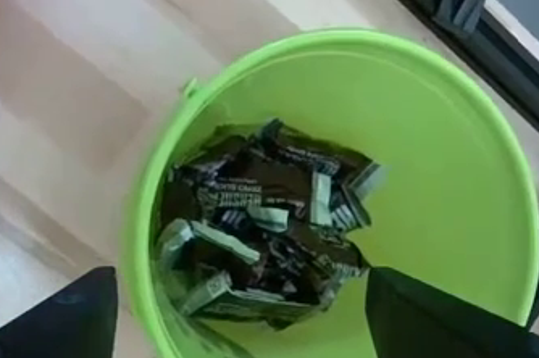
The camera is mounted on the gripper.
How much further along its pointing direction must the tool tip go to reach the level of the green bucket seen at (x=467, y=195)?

about 4.1 inches

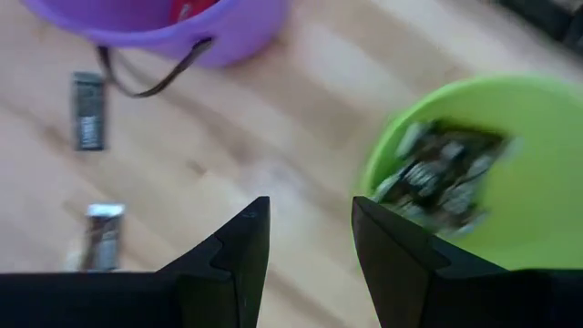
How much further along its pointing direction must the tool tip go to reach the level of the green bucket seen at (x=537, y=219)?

about 3.4 inches

